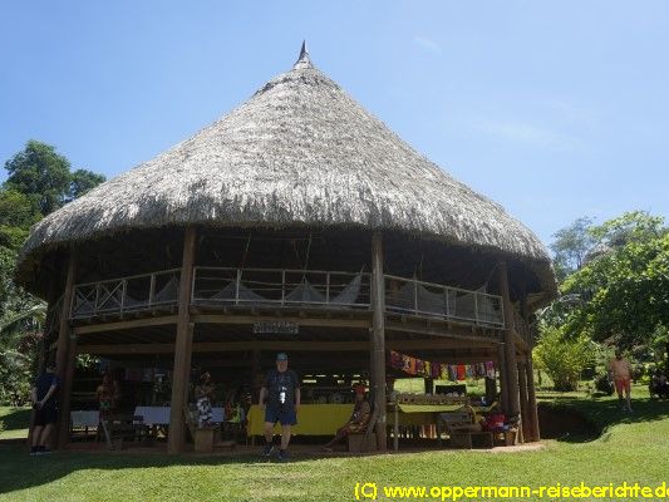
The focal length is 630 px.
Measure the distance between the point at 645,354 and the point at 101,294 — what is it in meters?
29.1

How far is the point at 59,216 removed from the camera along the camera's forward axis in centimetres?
1401

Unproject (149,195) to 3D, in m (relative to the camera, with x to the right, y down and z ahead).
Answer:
(-3.67, -1.11, 12.48)

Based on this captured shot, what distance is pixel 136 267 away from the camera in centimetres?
1821

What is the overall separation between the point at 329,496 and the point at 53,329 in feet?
34.6

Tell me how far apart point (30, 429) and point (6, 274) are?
17334mm

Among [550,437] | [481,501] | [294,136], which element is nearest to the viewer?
[481,501]

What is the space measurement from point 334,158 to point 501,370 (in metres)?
6.41

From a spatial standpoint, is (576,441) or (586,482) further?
(576,441)

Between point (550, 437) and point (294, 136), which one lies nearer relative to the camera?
point (294, 136)

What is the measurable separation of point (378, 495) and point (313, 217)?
18.6ft

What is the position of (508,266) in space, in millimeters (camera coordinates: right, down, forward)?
(4774, 428, 17329)

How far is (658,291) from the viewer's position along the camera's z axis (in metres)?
18.6

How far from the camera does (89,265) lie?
1740 centimetres

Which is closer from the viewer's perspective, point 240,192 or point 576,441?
point 240,192

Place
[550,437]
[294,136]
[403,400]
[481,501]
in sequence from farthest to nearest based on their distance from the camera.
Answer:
[550,437], [294,136], [403,400], [481,501]

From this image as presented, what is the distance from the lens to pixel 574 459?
975 centimetres

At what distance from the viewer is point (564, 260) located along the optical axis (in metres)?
73.0

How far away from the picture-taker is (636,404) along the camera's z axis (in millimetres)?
18570

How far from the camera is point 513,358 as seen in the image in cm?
1476

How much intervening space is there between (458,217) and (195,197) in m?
5.51

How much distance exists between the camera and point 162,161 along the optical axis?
49.2ft

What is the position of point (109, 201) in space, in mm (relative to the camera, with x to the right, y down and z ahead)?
(-4726, -1044, 13205)
